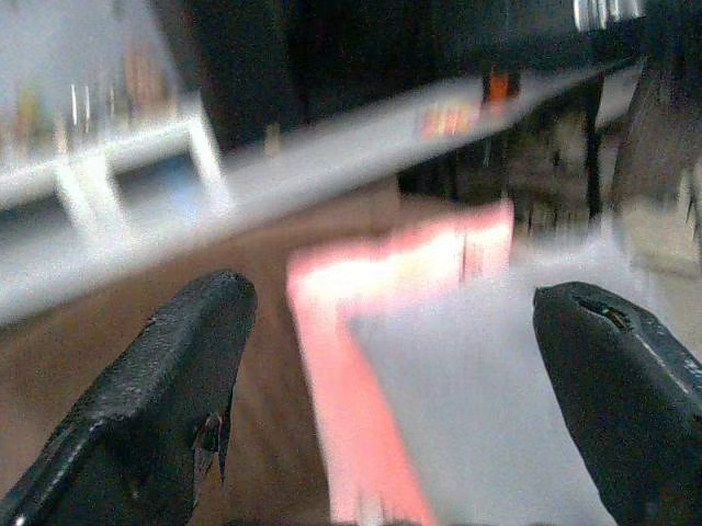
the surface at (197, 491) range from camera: 2.9 inches
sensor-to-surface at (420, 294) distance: 18.0 inches
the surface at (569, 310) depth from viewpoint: 3.4 inches
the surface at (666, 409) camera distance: 2.5 inches
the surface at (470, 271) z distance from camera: 17.8 inches
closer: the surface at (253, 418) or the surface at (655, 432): The surface at (655, 432)
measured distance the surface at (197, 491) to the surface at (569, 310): 2.9 inches
